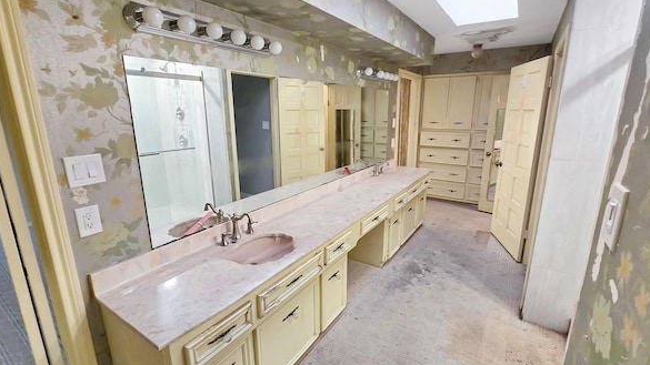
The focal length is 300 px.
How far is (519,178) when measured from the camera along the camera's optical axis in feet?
9.93

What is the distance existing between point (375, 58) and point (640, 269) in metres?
3.00

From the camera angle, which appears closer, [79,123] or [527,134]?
[79,123]

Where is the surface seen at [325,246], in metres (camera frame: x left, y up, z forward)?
(0.00, -0.38, 1.77)

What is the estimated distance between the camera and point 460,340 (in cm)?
201

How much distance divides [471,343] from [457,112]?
3.49 meters

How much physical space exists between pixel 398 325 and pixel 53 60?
93.0 inches

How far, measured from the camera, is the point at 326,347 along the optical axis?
195cm

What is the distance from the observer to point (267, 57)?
6.20 feet

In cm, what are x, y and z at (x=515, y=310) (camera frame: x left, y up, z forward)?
(-147, -99, 231)

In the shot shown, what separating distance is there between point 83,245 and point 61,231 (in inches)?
4.1

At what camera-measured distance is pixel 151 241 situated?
1419mm

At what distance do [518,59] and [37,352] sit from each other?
5206mm

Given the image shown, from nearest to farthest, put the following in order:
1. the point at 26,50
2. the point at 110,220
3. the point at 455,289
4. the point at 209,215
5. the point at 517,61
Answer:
the point at 26,50 → the point at 110,220 → the point at 209,215 → the point at 455,289 → the point at 517,61

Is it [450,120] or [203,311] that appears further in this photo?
[450,120]

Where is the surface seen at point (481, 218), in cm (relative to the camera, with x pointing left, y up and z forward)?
(-223, -50, 422)

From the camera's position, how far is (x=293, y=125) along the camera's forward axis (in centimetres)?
236

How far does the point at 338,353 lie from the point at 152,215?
54.7 inches

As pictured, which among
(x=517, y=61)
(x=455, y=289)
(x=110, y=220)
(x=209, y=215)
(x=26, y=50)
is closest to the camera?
(x=26, y=50)

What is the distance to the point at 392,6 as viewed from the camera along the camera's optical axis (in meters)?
2.38

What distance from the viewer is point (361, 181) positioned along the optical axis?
127 inches

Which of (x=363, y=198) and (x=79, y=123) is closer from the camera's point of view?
(x=79, y=123)

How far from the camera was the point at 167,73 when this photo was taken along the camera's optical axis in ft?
4.81
